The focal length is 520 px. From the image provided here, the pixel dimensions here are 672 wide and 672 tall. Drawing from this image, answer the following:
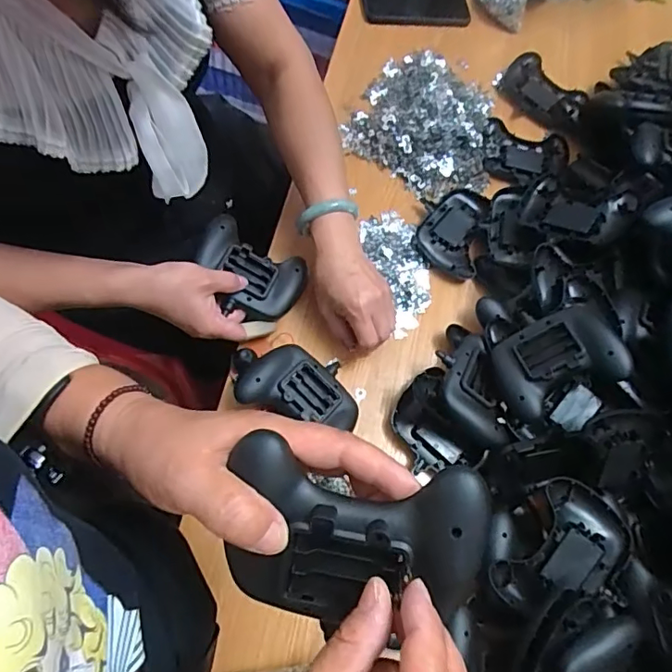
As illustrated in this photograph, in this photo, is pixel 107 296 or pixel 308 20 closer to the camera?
pixel 107 296

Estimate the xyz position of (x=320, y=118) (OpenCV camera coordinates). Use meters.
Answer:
(-0.018, -0.249, 0.599)

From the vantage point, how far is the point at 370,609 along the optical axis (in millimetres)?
219

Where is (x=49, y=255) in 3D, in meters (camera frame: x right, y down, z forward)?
(-0.285, -0.080, 0.520)

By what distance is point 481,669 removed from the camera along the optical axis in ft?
1.546

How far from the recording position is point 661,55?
2.819ft

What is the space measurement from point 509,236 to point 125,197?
0.461 metres

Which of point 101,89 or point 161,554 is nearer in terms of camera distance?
point 161,554

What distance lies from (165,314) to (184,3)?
0.288m

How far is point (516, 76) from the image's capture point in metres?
0.855

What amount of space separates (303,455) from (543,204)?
1.760 feet

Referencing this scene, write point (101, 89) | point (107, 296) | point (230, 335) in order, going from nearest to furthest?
point (101, 89), point (107, 296), point (230, 335)

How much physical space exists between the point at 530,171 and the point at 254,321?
1.548 ft

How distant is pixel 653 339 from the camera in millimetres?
542

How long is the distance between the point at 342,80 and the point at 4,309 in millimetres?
697

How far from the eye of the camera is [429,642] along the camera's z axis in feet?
0.651

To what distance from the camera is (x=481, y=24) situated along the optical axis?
35.86 inches

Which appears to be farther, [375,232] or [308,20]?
[308,20]

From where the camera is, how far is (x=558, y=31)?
0.920 m

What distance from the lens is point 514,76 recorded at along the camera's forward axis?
0.857 m

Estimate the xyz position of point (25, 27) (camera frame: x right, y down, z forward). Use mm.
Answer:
(-226, -225, 380)

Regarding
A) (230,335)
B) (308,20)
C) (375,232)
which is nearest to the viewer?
(230,335)

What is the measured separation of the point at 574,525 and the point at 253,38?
0.589 meters
